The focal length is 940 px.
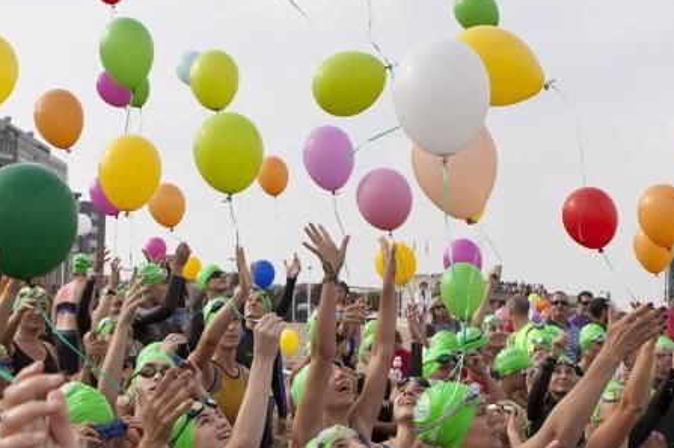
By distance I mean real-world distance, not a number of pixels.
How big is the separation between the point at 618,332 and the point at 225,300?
3008 mm

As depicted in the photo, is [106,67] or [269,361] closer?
[269,361]

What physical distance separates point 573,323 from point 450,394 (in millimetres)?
6748

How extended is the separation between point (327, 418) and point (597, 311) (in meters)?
7.13

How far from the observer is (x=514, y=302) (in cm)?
1103

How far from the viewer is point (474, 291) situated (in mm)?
8976

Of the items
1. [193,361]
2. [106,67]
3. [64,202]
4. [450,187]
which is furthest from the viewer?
[106,67]

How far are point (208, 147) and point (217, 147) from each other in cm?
7

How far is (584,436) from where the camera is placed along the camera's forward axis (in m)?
5.90

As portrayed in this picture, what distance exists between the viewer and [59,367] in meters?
5.86

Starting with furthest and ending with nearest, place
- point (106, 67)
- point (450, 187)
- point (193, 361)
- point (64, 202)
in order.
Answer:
1. point (106, 67)
2. point (450, 187)
3. point (193, 361)
4. point (64, 202)

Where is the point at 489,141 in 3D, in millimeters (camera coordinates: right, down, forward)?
(1142, -617, 7432)

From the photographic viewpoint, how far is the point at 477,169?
7.23 meters

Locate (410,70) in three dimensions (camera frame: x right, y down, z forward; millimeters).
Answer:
(429, -910, 5840)

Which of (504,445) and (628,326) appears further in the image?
(504,445)

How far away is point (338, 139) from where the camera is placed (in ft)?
29.0

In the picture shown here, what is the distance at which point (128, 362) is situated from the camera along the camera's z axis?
7534 mm

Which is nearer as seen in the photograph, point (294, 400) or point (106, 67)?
point (294, 400)

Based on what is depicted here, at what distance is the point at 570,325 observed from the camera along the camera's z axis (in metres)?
10.9

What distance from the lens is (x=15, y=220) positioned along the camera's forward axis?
3.36 metres

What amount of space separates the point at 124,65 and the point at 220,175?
2.09 m

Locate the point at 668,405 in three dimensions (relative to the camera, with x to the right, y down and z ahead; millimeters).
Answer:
(1852, 1025, 5441)

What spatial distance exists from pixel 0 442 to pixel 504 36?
233 inches
